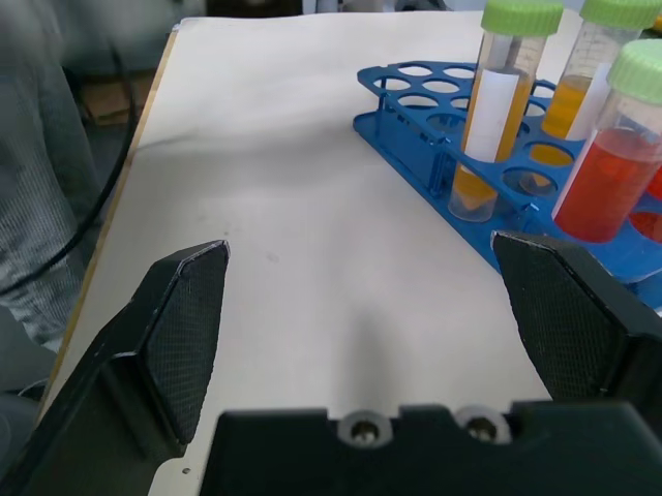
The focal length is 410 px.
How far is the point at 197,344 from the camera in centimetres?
8.0

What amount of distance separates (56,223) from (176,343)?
753 mm

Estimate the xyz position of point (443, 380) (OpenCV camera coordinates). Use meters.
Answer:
(0.049, 0.056, 0.172)

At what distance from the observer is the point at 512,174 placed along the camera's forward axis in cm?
22.2

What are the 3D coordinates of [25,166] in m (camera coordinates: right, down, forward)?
(-0.452, -0.121, 0.606)

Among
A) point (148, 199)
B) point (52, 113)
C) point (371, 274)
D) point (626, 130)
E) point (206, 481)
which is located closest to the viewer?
point (206, 481)

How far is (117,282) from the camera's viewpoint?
215mm

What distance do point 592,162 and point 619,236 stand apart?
0.042 metres

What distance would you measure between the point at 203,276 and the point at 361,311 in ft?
0.407

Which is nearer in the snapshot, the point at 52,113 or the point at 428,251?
the point at 428,251

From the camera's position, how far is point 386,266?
22.1 cm

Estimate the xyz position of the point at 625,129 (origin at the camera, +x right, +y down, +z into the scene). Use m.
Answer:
(0.110, -0.044, 0.149)

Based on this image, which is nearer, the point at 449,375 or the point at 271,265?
the point at 449,375

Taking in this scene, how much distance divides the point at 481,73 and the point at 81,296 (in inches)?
9.17

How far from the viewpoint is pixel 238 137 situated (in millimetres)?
325

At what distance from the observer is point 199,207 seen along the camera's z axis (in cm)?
25.9

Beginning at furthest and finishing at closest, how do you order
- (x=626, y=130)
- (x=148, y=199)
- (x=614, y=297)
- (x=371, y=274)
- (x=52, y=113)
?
(x=52, y=113), (x=148, y=199), (x=371, y=274), (x=626, y=130), (x=614, y=297)

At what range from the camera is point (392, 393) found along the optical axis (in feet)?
0.551

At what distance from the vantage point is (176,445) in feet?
0.233

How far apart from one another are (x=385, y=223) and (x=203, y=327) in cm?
17.8

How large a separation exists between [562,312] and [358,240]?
16.4 cm

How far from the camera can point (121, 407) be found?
2.37 inches

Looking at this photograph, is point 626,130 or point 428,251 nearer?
point 626,130
